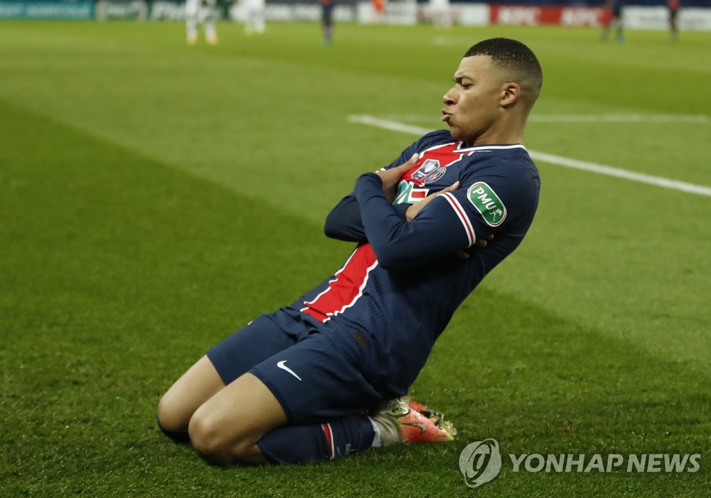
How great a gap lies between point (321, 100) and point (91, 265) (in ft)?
29.7

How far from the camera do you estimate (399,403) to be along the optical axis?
3.82 metres

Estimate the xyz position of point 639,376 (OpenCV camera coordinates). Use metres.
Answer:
(1.17, 0.53, 4.61)

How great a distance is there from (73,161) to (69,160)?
0.19 ft

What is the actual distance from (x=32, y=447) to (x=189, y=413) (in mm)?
546

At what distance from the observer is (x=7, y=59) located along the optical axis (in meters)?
21.6

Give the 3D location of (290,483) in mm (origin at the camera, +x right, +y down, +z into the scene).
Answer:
(-202, 729, 3459)

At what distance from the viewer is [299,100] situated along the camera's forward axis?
49.4ft

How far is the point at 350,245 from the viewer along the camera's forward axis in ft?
23.4

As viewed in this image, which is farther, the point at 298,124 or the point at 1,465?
the point at 298,124

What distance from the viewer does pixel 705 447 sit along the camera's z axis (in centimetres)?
377

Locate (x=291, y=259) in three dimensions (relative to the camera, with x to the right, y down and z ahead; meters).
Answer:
(-0.38, 0.06, 6.63)

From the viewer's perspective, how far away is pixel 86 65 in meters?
20.5

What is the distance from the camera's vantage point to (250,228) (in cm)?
746

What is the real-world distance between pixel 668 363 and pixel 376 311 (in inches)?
70.7

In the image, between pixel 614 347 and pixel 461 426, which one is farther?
pixel 614 347

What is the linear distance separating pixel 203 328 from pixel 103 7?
135 feet

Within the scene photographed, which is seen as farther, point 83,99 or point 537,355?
point 83,99

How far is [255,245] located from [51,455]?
132 inches

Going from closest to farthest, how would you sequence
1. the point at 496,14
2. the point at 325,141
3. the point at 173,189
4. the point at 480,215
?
the point at 480,215
the point at 173,189
the point at 325,141
the point at 496,14

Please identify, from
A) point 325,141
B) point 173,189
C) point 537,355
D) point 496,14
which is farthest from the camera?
point 496,14

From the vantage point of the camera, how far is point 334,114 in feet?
44.5

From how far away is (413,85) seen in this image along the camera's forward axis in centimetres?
1742
